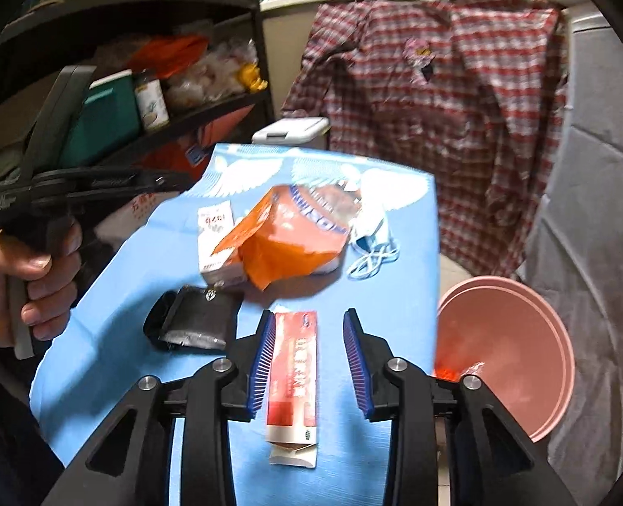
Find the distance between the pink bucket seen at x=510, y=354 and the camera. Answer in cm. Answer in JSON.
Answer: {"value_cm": 32.0}
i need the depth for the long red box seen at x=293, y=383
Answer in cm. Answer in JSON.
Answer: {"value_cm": 16.2}
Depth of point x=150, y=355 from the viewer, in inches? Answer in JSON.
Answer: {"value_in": 8.2}
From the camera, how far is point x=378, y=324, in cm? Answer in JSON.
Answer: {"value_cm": 22.4}
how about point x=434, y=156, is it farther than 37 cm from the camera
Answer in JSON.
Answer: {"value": true}
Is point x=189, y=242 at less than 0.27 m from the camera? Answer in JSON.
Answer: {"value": false}
